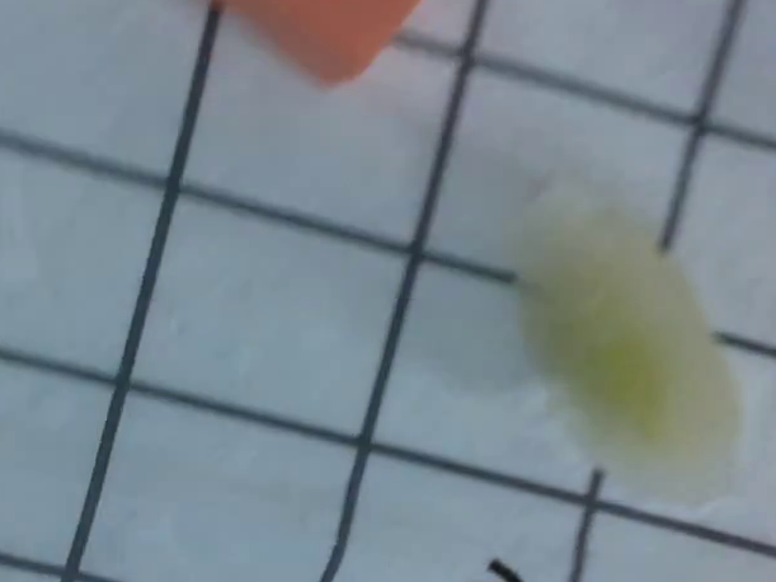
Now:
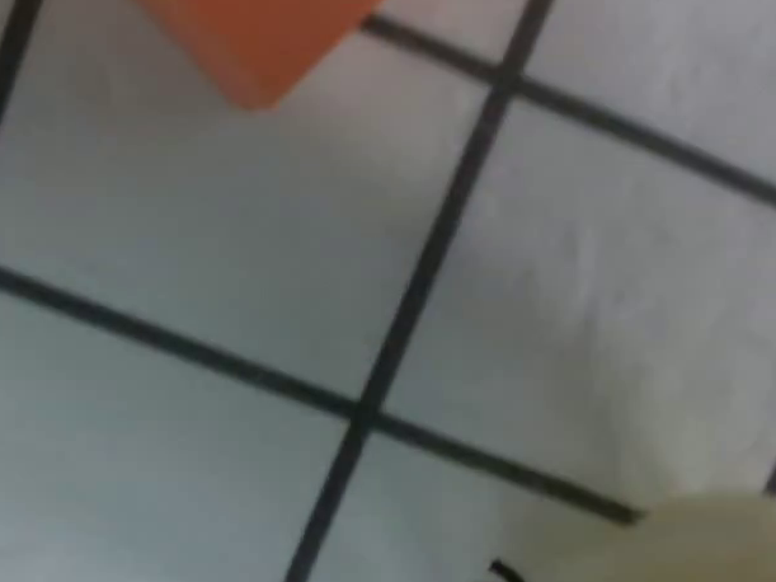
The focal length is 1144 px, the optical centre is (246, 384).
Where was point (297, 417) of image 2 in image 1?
[370, 264]
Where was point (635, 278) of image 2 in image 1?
[555, 158]
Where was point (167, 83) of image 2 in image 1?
[284, 79]
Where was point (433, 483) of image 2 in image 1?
[457, 288]
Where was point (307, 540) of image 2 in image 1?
[390, 329]
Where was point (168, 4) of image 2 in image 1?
[305, 31]
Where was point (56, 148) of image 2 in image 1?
[229, 121]
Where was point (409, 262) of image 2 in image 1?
[428, 163]
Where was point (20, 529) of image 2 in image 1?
[229, 337]
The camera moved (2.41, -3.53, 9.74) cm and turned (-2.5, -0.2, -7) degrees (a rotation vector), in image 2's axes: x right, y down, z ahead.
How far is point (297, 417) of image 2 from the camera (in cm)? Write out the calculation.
Same point in image 1: (370, 264)
Lens distortion: small
With the camera's turn undone = (370, 264) rotated by (2.5, 0.2, 7) degrees = (392, 230)
Parallax in y = 230 - 417 = -187 px
Pixels from centre = 230 - 384 = -154 px
Depth = (focal length * move down - pixels from centre * move ahead) / parallax = (1144 * (-3.53) - (-154) * 9.74) / (-187) = (-4038.32 - (-1499.96)) / (-187) = -2538.36 / (-187) = 13.6 cm
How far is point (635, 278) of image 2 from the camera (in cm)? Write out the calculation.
Same point in image 1: (555, 158)
Lens distortion: small
With the camera's turn undone = (555, 158) rotated by (2.5, 0.2, 7) degrees = (591, 146)
Parallax in y = 146 - 278 = -132 px
Pixels from centre = 146 - 384 = -238 px
Depth = (focal length * move down - pixels from centre * move ahead) / parallax = (1144 * (-3.53) - (-238) * 9.74) / (-132) = (-4038.32 - (-2318.12)) / (-132) = -1720.2 / (-132) = 13.0 cm
